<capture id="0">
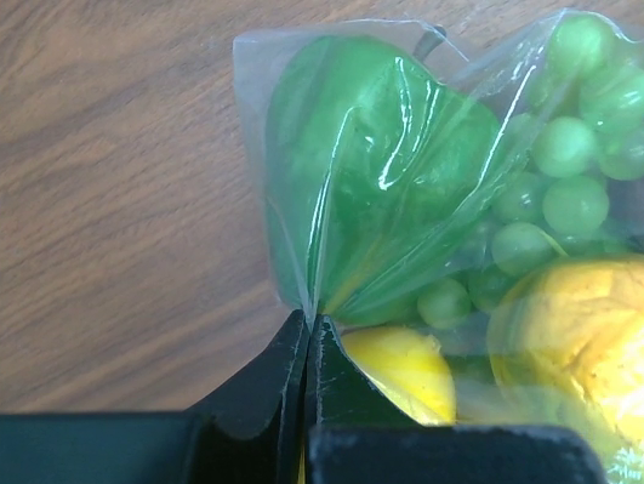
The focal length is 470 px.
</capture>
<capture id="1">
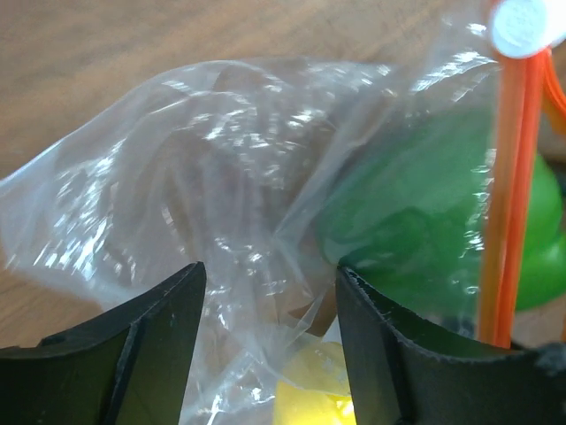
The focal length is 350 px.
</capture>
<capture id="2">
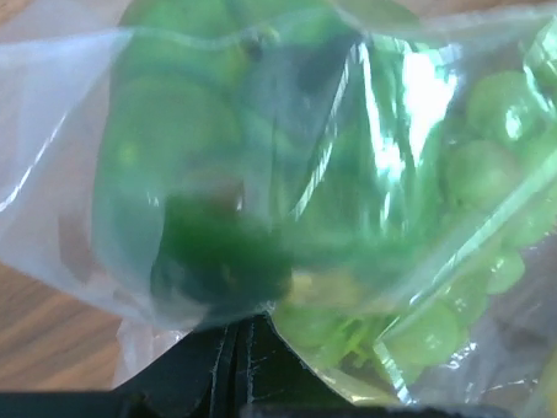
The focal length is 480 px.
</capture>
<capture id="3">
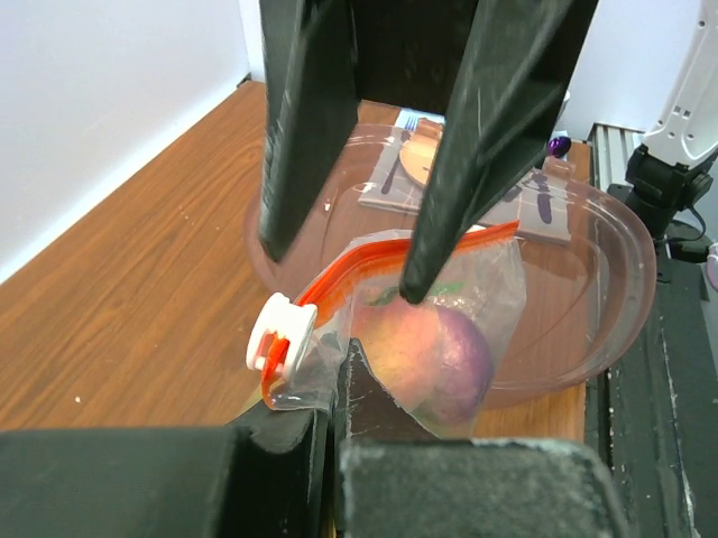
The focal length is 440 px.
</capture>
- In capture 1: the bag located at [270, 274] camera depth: 0.179 meters
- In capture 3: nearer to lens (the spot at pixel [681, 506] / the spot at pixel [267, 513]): the spot at pixel [267, 513]
